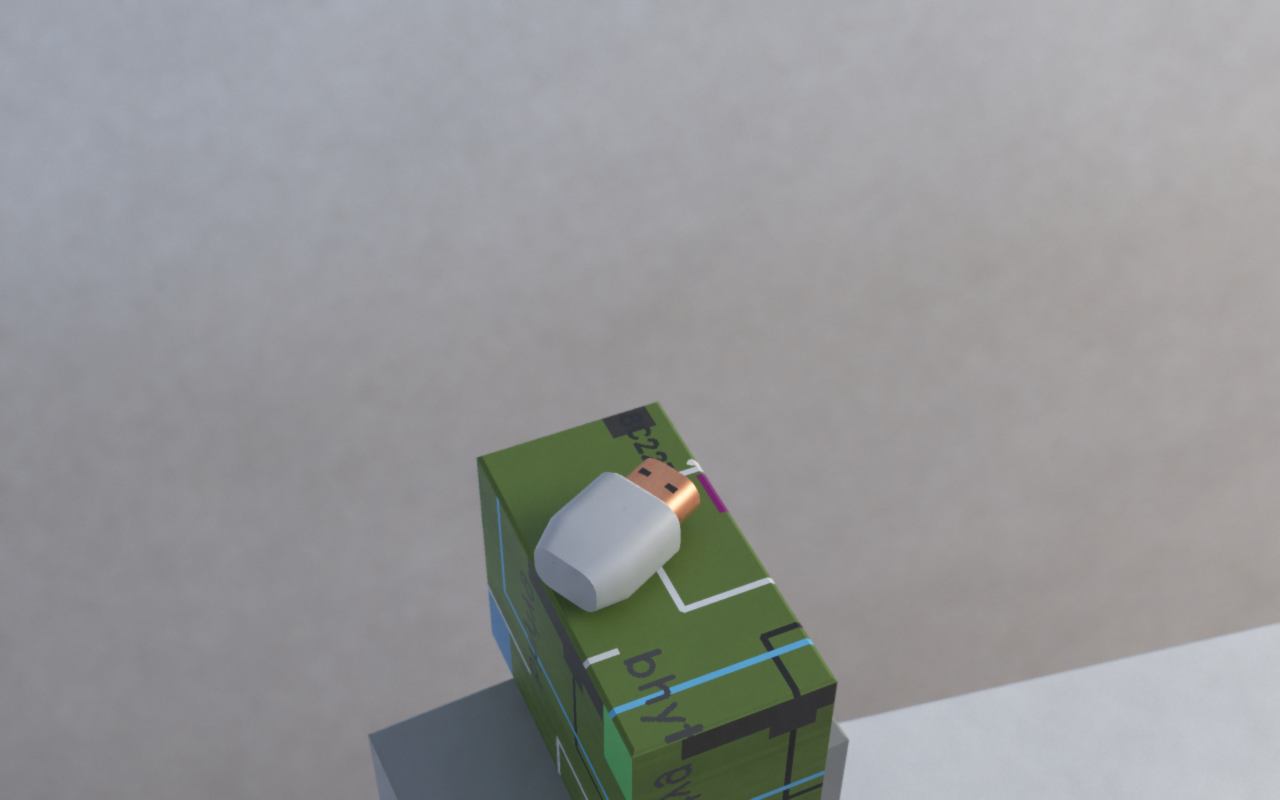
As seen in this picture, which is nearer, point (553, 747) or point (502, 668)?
point (553, 747)

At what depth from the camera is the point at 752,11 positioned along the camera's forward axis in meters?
0.606

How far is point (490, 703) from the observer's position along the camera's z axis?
321 mm

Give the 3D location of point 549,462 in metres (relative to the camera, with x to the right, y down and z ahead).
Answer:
(-0.015, 0.011, 0.295)

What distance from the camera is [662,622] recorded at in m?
0.271

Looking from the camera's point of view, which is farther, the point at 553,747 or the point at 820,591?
the point at 820,591

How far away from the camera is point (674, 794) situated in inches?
10.46

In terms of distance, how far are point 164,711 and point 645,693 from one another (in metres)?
0.575

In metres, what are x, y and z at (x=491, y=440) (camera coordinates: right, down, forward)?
(-0.062, 0.017, 0.720)

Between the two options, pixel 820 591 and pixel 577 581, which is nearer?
pixel 577 581

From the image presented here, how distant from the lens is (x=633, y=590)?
270 mm

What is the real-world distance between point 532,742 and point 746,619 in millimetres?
63

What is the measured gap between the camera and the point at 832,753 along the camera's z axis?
0.317 meters

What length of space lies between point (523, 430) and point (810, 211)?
0.494 feet

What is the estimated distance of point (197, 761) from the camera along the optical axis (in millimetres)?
816

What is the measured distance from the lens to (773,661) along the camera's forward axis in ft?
0.871

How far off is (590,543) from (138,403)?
0.429 m

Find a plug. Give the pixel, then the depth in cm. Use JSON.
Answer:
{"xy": [615, 534], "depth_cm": 26.8}
